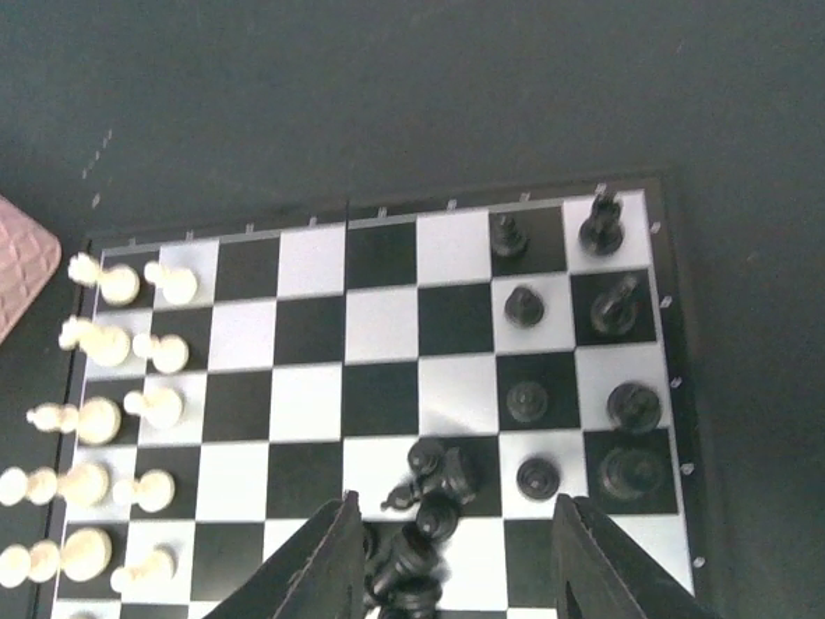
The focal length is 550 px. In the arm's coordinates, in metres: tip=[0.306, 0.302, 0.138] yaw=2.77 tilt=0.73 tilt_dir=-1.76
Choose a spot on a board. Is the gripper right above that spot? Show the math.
Board: at (345, 329)
Where the gripper would land: (503, 503)
Offset right in the image: about -0.065 m
Offset up in the image: about 0.071 m
Image right, in the arm's axes = (cos(yaw), sin(yaw)) = (cos(2.77), sin(2.77)) = (-0.932, 0.363)
Image up, in the arm's axes = (-sin(yaw), cos(yaw)) = (-0.363, -0.932)
Move = offset right * image right + offset up * image up = -0.065 * (-0.932, 0.363) + 0.071 * (-0.363, -0.932) = (0.035, -0.090) m
New position = tip + move = (0.306, 0.302) + (0.035, -0.090) = (0.341, 0.212) m
Length of the move = sqrt(0.035^2 + (-0.090)^2) = 0.097 m
Lined up (within 0.02 m)? 0.097 >= 0.02, so no
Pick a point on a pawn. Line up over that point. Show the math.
Pawn: at (154, 492)
Where the gripper would land: (503, 503)
Offset right in the image: about -0.144 m
Offset up in the image: about 0.003 m
Image right, in the arm's axes = (cos(yaw), sin(yaw)) = (cos(2.77), sin(2.77)) = (-0.932, 0.363)
Image up, in the arm's axes = (-sin(yaw), cos(yaw)) = (-0.363, -0.932)
Move = offset right * image right + offset up * image up = -0.144 * (-0.932, 0.363) + 0.003 * (-0.363, -0.932) = (0.133, -0.055) m
New position = tip + move = (0.306, 0.302) + (0.133, -0.055) = (0.439, 0.247) m
Length of the move = sqrt(0.133^2 + (-0.055)^2) = 0.144 m
Lined up before the move (within 0.02 m)? 0.144 >= 0.02, so no
